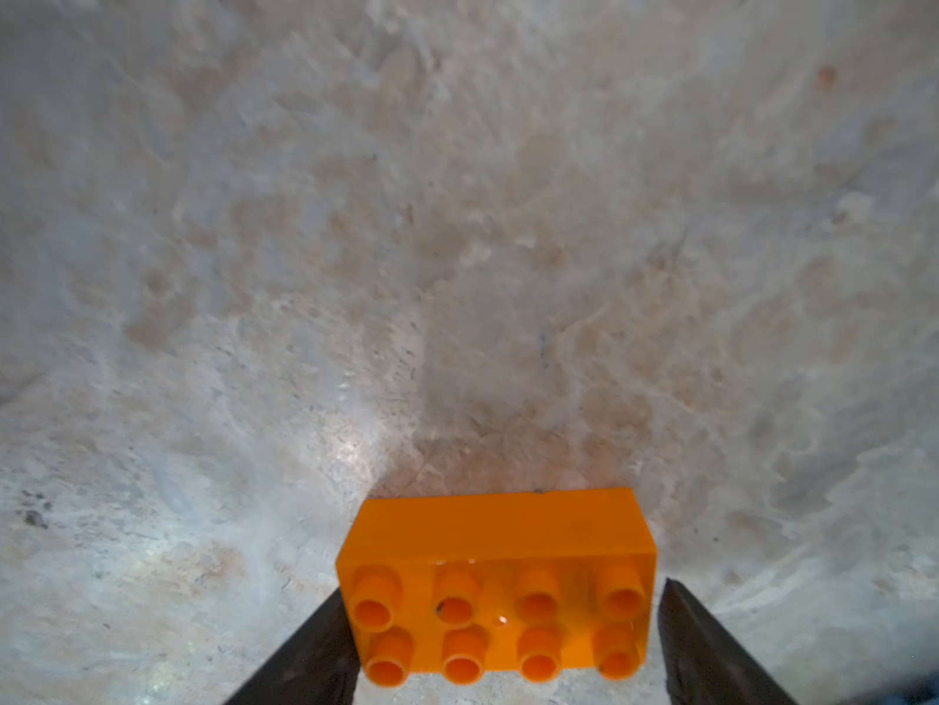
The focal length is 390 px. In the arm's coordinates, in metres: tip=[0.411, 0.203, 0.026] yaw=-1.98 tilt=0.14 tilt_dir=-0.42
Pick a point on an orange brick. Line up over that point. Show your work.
Orange brick: at (495, 587)
Where the gripper would land: (507, 598)
Gap right in the picture ≈ -0.002 m
Gap up in the picture ≈ 0.015 m
Picture right, in the arm's axes = (cos(yaw), sin(yaw)) = (cos(-1.98), sin(-1.98)) = (-0.398, -0.917)
Picture up, in the arm's axes = (-sin(yaw), cos(yaw)) = (0.917, -0.398)
Move = gap right × picture right + gap up × picture up = -0.002 × (-0.398, -0.917) + 0.015 × (0.917, -0.398) = (0.015, -0.004) m
New position = tip + move = (0.411, 0.203) + (0.015, -0.004) = (0.426, 0.199) m
Distance to move = √(0.015² + (-0.004)²) = 0.016 m
Lined up before the move (within 0.02 m)? 0.016 < 0.02, so yes
